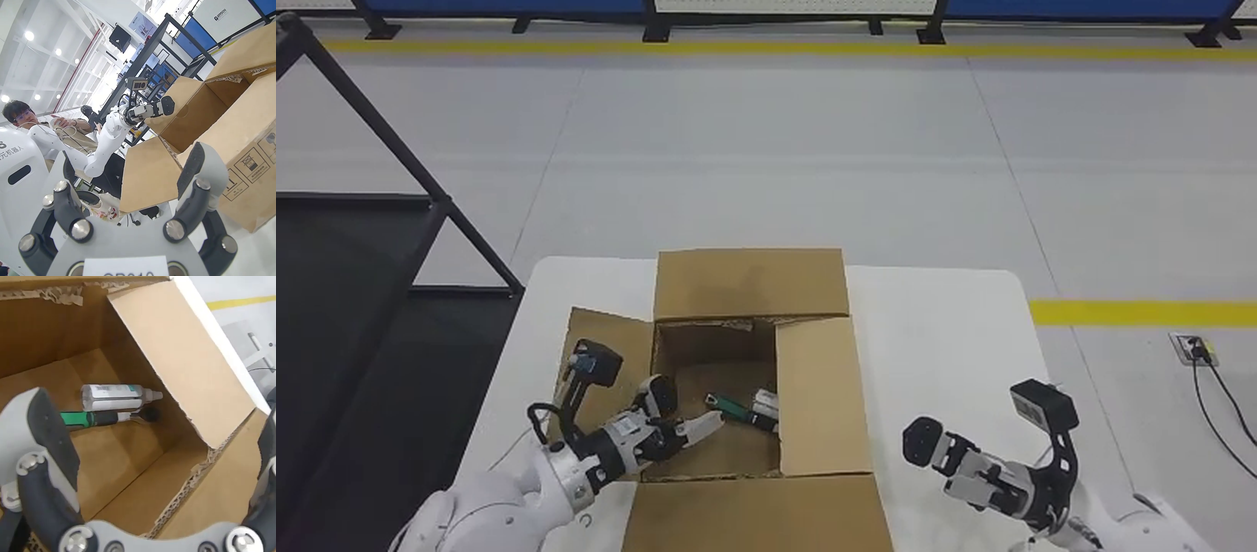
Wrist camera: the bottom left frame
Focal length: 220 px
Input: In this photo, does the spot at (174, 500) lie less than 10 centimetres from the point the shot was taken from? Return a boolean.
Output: false
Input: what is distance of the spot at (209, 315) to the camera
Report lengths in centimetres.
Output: around 63.7 centimetres
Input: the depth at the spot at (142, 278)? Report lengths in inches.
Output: around 10.7 inches
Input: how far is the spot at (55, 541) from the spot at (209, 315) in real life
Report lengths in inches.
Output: around 27.8 inches
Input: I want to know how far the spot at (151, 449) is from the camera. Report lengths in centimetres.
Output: around 37.7 centimetres
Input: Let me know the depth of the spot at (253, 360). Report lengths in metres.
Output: around 1.549 metres
